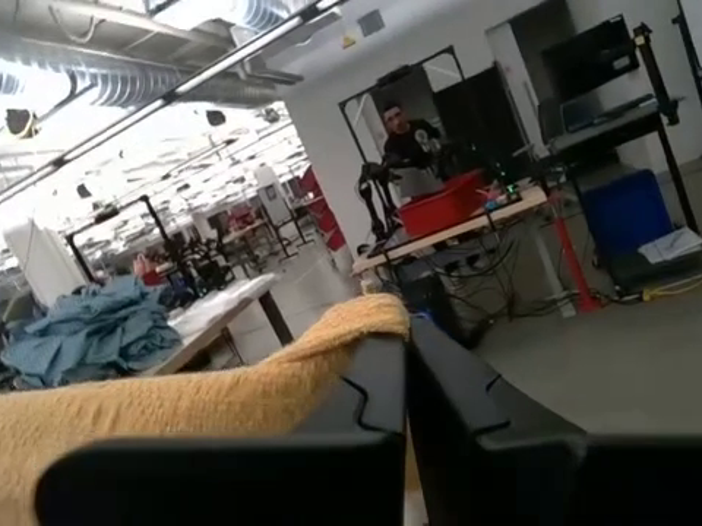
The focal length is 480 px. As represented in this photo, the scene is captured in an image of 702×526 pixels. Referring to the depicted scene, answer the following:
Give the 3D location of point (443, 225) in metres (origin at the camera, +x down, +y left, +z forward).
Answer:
(-0.229, -0.567, 2.890)

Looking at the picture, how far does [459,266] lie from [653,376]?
1.584 metres

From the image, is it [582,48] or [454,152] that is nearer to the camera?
[582,48]

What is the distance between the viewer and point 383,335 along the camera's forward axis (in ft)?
0.300

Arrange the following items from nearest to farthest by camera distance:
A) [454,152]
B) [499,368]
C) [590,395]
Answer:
[590,395]
[499,368]
[454,152]

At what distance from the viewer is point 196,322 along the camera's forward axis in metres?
2.074

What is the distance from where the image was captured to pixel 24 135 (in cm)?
392.6

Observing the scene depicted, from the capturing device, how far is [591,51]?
262.6cm

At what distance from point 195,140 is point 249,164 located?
622mm

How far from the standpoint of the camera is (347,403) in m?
0.065

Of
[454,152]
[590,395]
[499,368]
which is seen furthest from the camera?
[454,152]

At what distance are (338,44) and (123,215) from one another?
287.0 cm

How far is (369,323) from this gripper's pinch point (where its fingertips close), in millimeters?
14

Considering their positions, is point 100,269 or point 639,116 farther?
point 100,269

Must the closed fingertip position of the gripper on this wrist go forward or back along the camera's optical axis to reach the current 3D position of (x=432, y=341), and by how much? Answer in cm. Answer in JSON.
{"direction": "back", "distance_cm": 2.1}

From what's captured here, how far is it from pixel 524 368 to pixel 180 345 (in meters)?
1.755

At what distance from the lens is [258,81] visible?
5.118m

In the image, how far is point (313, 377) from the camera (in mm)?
105

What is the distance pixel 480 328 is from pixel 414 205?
93.5cm

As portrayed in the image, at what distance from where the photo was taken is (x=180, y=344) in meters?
1.817

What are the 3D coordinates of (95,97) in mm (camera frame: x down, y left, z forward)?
(-1323, 2034, 3723)

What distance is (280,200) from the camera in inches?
214.57

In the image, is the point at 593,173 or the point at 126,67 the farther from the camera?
the point at 126,67

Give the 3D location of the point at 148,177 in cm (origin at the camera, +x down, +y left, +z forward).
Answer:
(-88.4, 209.2, 485.2)

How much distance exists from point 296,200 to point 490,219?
3189 millimetres

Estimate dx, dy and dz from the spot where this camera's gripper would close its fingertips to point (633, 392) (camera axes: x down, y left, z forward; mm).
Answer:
(531, -1189, 1884)

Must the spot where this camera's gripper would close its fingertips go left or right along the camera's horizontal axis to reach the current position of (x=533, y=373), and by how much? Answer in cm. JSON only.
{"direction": "right", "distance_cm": 93.2}
